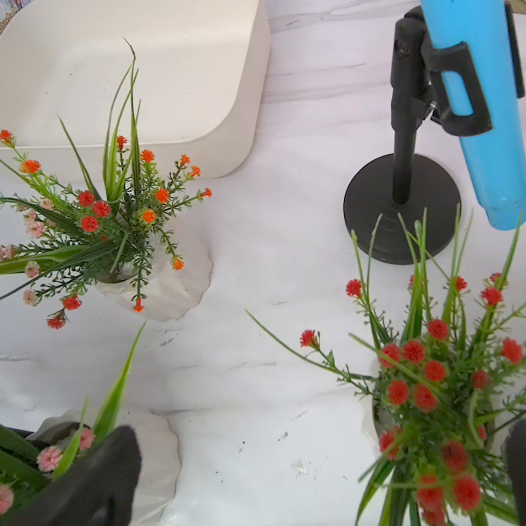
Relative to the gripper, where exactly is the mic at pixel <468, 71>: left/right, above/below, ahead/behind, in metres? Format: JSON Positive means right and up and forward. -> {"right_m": 0.07, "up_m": 0.08, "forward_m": 0.13}
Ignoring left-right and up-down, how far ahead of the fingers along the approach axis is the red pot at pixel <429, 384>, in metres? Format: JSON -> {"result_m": 0.05}
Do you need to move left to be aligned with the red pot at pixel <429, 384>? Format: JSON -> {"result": false}
